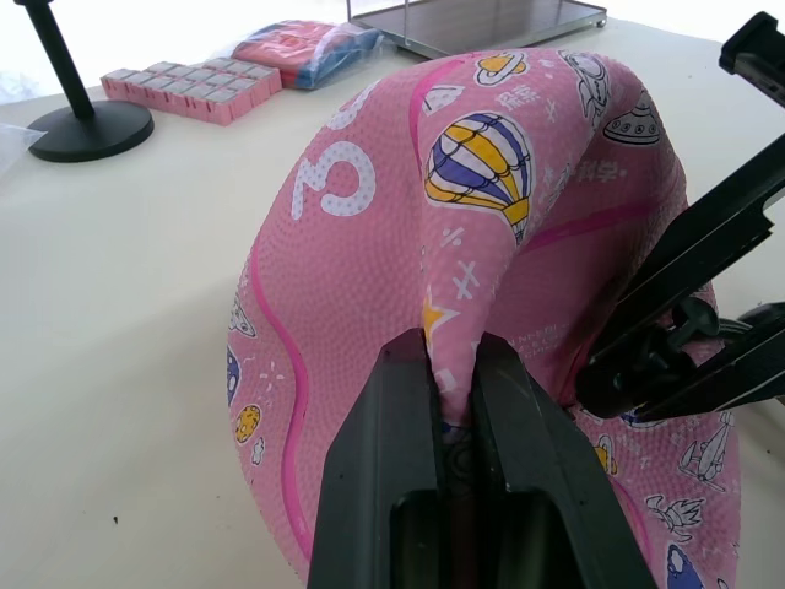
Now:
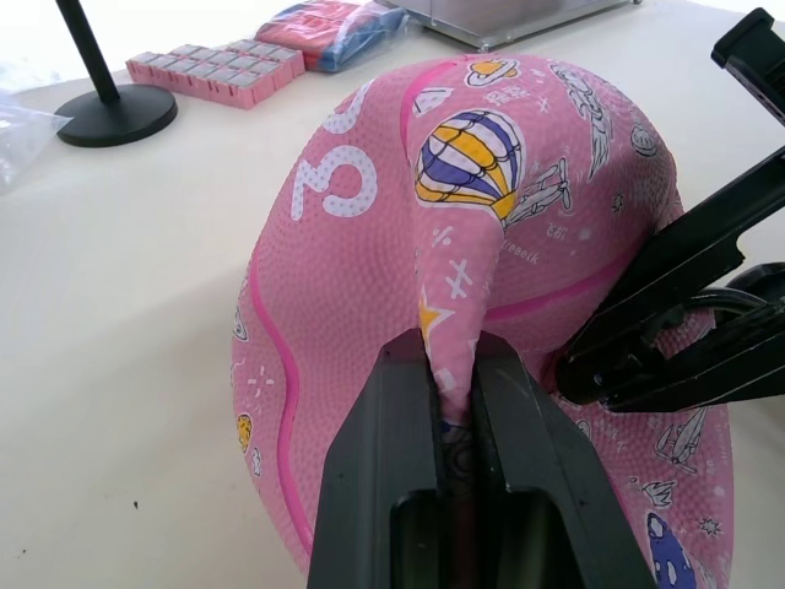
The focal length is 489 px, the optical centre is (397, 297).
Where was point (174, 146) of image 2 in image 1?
[151, 161]
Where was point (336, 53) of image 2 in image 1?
[313, 71]
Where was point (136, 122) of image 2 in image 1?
[112, 137]
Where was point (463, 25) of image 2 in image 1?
[436, 45]
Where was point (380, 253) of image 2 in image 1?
moved
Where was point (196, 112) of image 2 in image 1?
[173, 128]
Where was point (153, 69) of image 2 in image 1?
[129, 85]
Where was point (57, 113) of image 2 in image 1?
[29, 127]
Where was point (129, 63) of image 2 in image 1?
[104, 79]
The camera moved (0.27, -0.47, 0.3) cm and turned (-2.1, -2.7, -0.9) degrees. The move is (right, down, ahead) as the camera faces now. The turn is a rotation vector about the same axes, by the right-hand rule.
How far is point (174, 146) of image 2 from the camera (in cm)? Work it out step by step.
Same point in image 1: (151, 161)
Lens distortion: small
With the camera's turn undone = (151, 161) rotated by (2.1, 2.7, 0.9) degrees = (179, 141)
Shift in x = 179 - 174 = 5 px, too small to triangulate
Depth ≈ 38.2 cm
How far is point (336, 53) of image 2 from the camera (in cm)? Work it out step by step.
Same point in image 1: (313, 71)
Lens distortion: small
With the camera's turn undone = (313, 71) rotated by (2.1, 2.7, 0.9) degrees = (339, 49)
Shift in y = 49 - 53 = -4 px, too small to triangulate
Depth ≈ 45.7 cm
